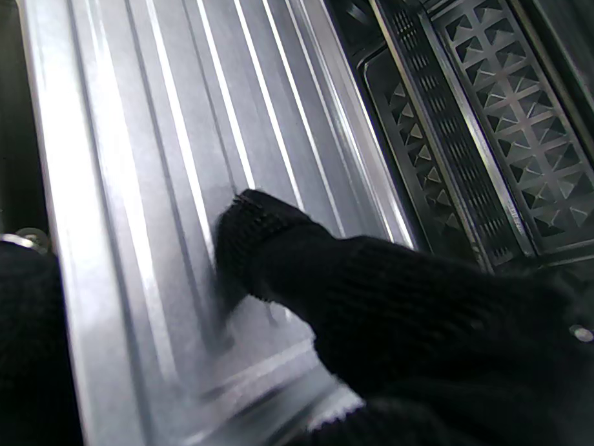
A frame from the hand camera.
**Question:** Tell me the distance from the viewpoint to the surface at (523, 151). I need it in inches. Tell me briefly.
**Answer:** The range from the camera to the surface at (523, 151) is 11.0 in.

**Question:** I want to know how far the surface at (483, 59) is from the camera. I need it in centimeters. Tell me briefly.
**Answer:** From the lens, the surface at (483, 59) is about 29.2 cm away.

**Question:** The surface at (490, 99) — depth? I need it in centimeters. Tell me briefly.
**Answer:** The surface at (490, 99) has a depth from the camera of 29.0 cm.

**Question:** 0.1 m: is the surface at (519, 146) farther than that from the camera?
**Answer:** yes

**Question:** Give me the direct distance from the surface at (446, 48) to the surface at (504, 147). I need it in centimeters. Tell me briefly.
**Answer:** The straight-line distance between the surface at (446, 48) and the surface at (504, 147) is 9.5 cm.

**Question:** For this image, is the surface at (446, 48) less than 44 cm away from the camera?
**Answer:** yes

